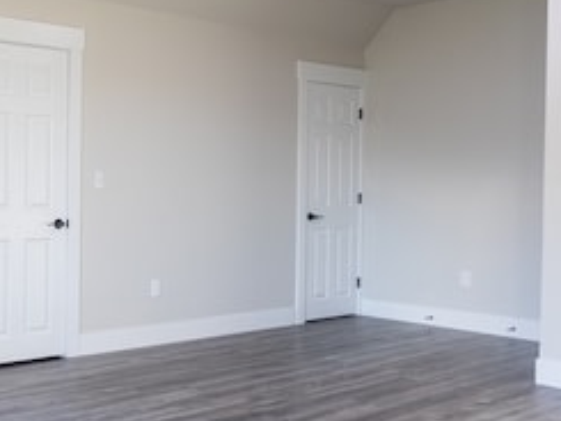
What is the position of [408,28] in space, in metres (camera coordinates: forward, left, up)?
(7.09, -1.07, 1.59)

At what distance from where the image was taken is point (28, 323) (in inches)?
193

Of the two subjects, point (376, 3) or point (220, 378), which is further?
point (376, 3)

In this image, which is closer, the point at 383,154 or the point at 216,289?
the point at 216,289

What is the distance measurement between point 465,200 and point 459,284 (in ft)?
2.30

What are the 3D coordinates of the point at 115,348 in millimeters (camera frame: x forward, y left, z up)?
(5370, 1170, -990)

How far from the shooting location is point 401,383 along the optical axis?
490 cm

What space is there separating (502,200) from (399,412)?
2.86 meters

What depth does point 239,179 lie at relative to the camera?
6.31 metres

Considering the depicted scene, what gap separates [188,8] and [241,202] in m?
1.61

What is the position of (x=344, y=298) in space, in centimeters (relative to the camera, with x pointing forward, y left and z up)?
(730, -54, -80)

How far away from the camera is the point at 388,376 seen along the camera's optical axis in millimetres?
5064

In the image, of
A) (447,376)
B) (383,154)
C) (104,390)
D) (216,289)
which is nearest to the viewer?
(104,390)

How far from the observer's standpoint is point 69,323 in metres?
5.11

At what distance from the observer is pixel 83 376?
181 inches

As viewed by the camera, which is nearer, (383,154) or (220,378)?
(220,378)

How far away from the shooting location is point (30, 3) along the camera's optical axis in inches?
189

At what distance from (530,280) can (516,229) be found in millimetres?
399

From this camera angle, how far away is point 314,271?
6997 millimetres

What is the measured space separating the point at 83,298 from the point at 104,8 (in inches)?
80.7

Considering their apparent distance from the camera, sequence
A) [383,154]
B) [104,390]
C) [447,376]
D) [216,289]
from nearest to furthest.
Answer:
[104,390], [447,376], [216,289], [383,154]

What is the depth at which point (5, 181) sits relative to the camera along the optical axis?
474 cm

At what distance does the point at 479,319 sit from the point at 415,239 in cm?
85
